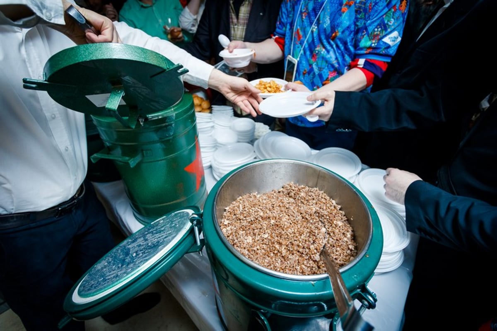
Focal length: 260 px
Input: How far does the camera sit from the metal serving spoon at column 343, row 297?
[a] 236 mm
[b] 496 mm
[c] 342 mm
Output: [b] 496 mm
